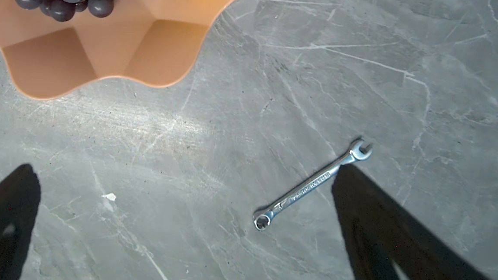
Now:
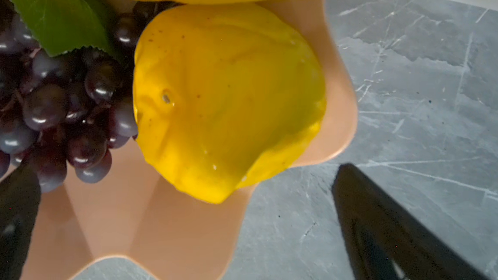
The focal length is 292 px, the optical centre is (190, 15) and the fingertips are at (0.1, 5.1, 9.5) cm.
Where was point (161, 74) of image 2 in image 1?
out of view
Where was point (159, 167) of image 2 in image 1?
out of view
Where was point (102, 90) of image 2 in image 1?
out of view
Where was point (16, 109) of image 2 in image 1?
out of view
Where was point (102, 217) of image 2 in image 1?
[104, 49]
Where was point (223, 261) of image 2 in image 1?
[189, 63]
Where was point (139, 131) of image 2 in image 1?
out of view
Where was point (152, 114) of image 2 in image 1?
out of view
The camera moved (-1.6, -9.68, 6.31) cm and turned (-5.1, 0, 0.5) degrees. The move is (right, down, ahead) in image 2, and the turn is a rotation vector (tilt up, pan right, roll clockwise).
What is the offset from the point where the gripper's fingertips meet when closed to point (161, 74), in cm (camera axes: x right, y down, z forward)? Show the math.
Match in image 1: out of view, so can't triangulate
Depth: about 10.1 cm
Right of the camera = (x - centre x) * depth / focal length = (161 - 190) * 10.1 / 292 = -1.0 cm
Down from the camera = (y - centre y) * depth / focal length = (74 - 15) * 10.1 / 292 = 2.0 cm
Offset = (right, down, depth) - fingertips = (-1.0, 2.0, 10.1) - (0.1, 5.1, 9.5) = (-1.1, -3.1, 0.6) cm
Would the fingertips close on that exact spot? no
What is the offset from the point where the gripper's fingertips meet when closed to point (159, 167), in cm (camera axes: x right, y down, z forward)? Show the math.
Match in image 1: out of view, so can't triangulate
Depth: about 10.1 cm
Right of the camera: about -1.1 cm
Down from the camera: about 4.9 cm
Offset = (right, down, depth) - fingertips = (-1.1, 4.9, 10.1) - (0.1, 5.1, 9.5) = (-1.2, -0.2, 0.6) cm
Would the fingertips close on that exact spot? maybe
